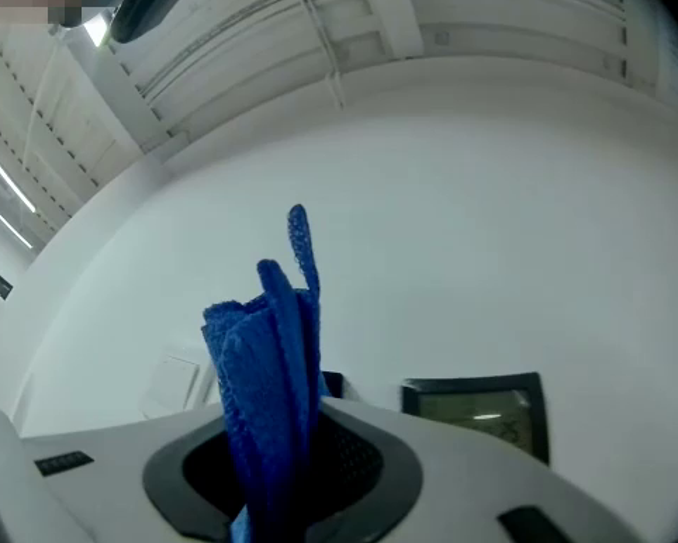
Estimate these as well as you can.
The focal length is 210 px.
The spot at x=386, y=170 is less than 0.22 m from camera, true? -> No
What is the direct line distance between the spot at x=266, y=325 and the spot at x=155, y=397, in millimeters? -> Approx. 202 mm
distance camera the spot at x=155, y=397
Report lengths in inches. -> Approx. 5.6 in
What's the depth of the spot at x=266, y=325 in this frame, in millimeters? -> Approx. 71 mm
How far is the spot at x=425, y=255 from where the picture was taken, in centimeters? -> Approx. 19.2 cm
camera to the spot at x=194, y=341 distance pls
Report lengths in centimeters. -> Approx. 19.3 cm
